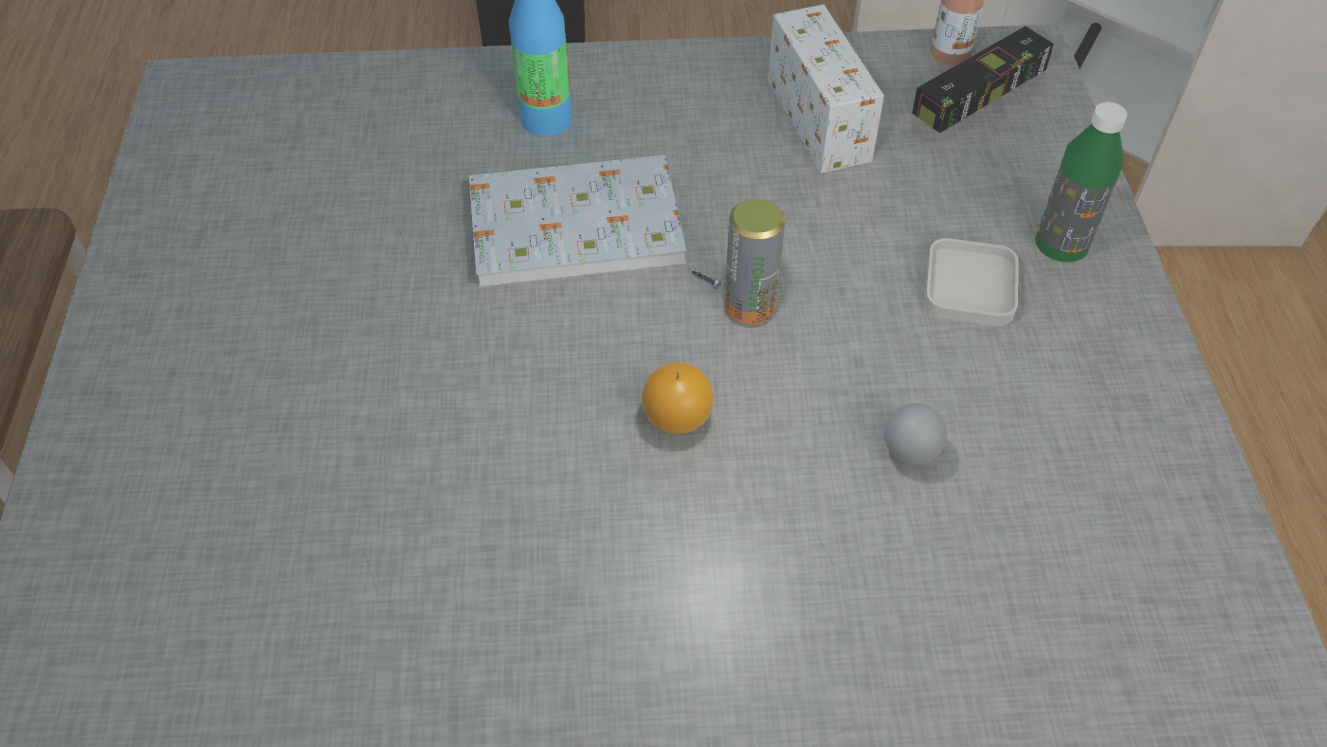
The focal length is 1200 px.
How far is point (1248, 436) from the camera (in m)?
1.998
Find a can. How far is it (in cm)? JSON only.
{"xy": [754, 261], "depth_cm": 113.8}
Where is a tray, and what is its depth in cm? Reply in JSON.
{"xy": [972, 282], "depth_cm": 125.1}
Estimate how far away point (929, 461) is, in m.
1.094
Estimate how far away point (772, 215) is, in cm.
112.7
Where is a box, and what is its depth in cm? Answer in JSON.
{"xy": [824, 88], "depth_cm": 129.7}
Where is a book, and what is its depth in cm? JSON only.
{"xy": [574, 221], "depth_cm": 128.3}
